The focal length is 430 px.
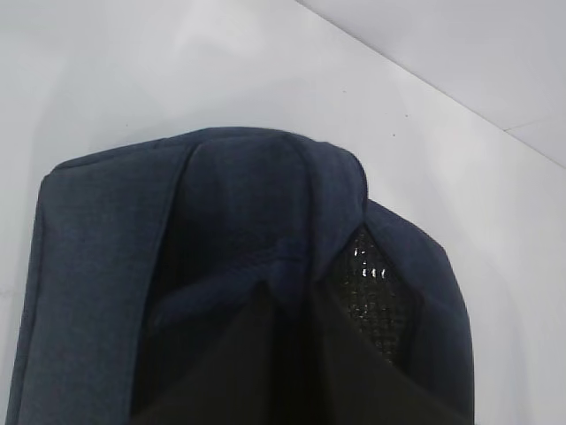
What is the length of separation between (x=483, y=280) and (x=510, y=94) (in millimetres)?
217

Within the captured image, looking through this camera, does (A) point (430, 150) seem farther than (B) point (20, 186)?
Yes

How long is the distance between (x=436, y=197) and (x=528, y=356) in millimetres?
235

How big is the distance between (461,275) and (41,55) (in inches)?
17.45

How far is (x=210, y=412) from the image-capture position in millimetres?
64

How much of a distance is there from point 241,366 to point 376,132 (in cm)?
39.4

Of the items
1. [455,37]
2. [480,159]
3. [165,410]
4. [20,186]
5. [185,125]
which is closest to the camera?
[165,410]

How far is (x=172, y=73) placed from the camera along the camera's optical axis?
330 mm

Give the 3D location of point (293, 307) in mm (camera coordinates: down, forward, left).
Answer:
(27, 109, -2)

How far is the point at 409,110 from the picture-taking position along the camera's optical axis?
0.48 m

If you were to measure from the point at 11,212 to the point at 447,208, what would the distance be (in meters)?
0.41

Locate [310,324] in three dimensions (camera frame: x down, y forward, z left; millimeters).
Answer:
(30, 102, -6)

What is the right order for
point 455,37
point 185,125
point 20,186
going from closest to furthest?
point 20,186 → point 185,125 → point 455,37

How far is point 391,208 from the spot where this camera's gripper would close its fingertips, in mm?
338

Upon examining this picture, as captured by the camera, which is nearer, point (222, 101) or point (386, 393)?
point (386, 393)

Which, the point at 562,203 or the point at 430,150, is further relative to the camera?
the point at 562,203

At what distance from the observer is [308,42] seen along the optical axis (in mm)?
413

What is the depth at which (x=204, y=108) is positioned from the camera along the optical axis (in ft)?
1.11

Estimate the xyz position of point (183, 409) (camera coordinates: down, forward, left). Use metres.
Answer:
(0.031, 0.065, 0.015)

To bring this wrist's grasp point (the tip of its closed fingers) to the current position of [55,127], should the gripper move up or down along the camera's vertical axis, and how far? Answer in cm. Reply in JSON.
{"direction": "up", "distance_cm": 7.7}

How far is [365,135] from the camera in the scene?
17.21 inches

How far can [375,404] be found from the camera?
0.07 metres

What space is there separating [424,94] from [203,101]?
281 mm

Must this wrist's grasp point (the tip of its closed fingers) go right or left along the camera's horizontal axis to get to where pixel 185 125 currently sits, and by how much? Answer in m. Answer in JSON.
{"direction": "left", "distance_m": 0.076}

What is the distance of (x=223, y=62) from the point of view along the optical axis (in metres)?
0.36

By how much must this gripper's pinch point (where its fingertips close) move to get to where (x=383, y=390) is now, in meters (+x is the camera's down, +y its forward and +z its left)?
(-0.001, -0.050, -0.014)

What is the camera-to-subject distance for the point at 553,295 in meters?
0.59
